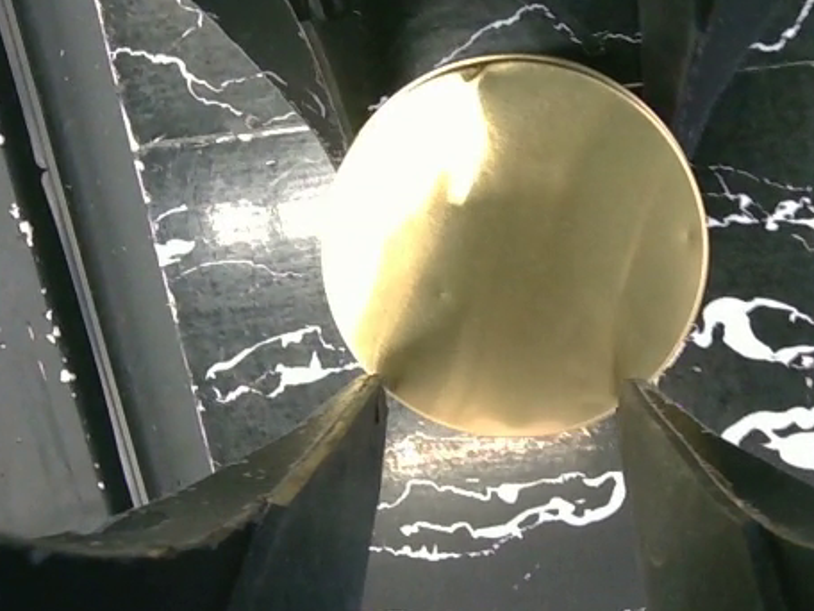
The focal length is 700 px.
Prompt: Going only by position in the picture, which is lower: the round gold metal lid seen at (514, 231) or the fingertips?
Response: the fingertips

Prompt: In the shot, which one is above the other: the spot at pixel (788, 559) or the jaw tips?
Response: the jaw tips

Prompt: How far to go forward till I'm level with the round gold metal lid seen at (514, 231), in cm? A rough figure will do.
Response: 2

